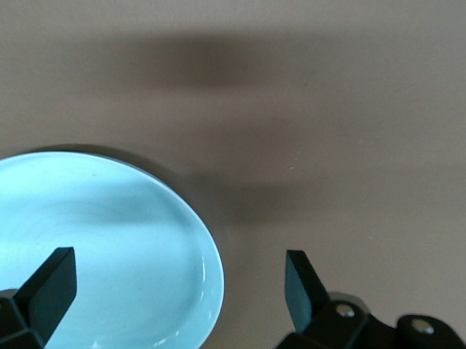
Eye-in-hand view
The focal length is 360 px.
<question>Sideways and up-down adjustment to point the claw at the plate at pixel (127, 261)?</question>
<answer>left 4.1 cm, then down 3.5 cm</answer>
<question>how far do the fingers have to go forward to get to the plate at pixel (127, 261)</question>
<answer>approximately 6.5 cm</answer>
